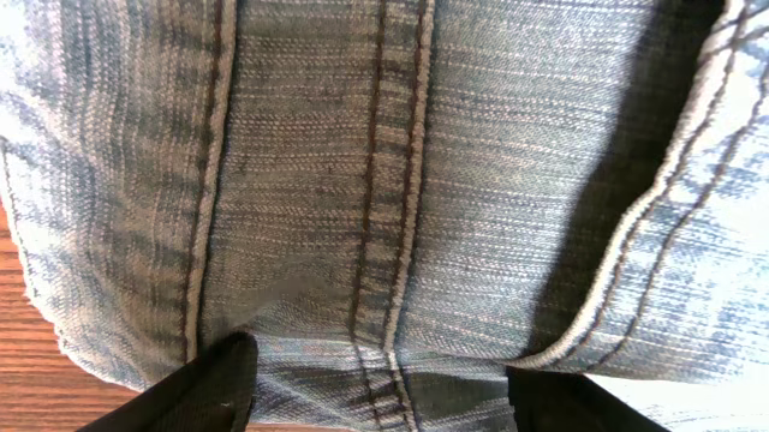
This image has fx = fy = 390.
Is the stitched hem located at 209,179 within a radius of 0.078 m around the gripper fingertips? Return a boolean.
True
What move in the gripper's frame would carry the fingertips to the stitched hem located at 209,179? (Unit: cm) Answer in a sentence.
The hand-frame displacement from the fingertips to the stitched hem located at 209,179 is 3.7 cm to the left, 4.3 cm up and 0.8 cm forward.
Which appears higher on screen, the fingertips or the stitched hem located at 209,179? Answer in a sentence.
The stitched hem located at 209,179 is higher in the photo.
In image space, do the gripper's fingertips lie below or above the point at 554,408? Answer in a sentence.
In the frame, the gripper's fingertips are above the point at 554,408.
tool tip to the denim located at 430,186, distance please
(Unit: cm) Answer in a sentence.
Right now, the denim located at 430,186 is 4.4 cm from the gripper tips.
